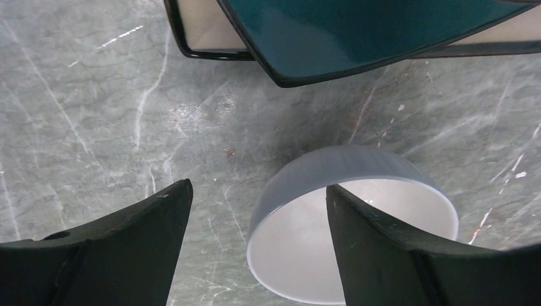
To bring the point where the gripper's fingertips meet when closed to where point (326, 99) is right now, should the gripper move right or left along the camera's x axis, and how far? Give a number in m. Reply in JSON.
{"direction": "right", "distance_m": 0.041}

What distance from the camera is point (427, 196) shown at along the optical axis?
0.503 feet

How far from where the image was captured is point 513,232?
257 millimetres

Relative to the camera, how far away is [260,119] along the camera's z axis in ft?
0.584

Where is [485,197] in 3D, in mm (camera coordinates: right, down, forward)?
(180, 36, 228)

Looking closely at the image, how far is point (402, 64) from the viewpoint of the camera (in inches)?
6.30

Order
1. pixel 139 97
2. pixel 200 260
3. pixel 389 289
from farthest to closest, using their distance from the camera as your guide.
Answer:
1. pixel 200 260
2. pixel 139 97
3. pixel 389 289

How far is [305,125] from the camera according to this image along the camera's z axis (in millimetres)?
181

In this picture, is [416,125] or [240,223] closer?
[416,125]

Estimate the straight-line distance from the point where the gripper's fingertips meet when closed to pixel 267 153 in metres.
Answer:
0.048

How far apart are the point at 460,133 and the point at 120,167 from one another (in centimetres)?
24.0

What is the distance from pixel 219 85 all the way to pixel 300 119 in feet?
0.183

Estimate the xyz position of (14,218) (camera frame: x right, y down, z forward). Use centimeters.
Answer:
(-20.9, 5.3, 22.3)

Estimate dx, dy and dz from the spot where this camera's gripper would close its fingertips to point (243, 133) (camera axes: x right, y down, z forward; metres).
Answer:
(-0.011, -0.032, 0.034)

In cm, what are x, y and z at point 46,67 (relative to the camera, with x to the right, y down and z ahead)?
(-12.6, -4.9, 15.4)

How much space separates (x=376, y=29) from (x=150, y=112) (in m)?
0.135

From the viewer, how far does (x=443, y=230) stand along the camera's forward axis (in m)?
0.156

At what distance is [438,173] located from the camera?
210 millimetres

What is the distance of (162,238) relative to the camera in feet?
0.353

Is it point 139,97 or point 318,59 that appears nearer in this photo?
point 318,59

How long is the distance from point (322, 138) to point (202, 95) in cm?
8.3

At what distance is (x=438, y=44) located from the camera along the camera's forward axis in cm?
12.3

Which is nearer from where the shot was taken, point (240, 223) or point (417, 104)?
point (417, 104)

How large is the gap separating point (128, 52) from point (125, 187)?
0.103 meters

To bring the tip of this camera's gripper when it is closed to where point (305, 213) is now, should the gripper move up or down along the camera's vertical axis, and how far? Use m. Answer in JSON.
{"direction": "down", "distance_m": 0.027}

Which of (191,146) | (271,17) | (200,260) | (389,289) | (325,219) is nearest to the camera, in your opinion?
(389,289)

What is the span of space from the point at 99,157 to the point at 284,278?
151 millimetres
